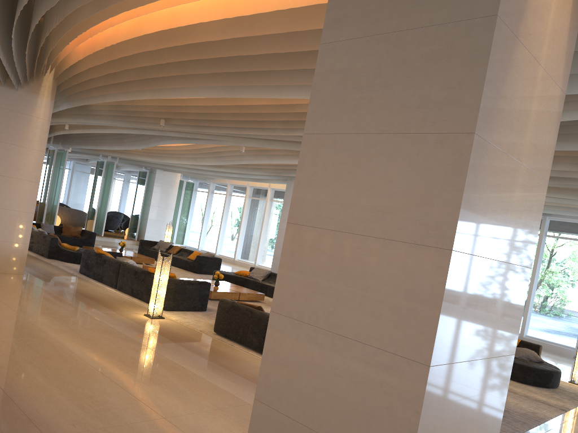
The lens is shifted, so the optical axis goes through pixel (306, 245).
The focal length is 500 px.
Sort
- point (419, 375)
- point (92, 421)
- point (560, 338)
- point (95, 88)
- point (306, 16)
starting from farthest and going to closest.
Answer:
point (560, 338) → point (95, 88) → point (306, 16) → point (92, 421) → point (419, 375)

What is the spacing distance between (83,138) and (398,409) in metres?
18.1

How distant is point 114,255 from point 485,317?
1043cm

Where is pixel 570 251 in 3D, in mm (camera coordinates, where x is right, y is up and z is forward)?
(6929, -167, 13136)

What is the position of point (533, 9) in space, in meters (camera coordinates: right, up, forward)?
(1.32, 1.37, 2.92)

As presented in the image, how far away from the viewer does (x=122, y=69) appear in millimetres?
7499

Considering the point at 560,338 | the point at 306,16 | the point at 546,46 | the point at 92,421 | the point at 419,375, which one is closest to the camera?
the point at 419,375

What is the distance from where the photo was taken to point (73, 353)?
18.7 ft

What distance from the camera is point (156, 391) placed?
5.01 m

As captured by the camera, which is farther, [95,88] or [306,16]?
[95,88]

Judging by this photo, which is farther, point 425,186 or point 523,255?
point 523,255

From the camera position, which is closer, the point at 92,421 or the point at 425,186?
the point at 425,186

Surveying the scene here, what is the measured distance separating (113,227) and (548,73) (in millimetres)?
24377

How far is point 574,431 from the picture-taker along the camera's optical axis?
6315mm

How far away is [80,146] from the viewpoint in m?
18.9

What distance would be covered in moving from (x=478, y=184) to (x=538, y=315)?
1219 cm

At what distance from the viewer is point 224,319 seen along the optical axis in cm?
776

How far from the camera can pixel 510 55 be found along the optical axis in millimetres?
2789

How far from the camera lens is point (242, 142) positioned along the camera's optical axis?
10525 mm

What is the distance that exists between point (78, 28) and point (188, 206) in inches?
697

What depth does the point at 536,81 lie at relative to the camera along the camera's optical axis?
3.11 metres

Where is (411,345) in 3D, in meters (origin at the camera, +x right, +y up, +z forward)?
(0.57, -0.55, 2.72)

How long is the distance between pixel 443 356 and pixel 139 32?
18.6 ft
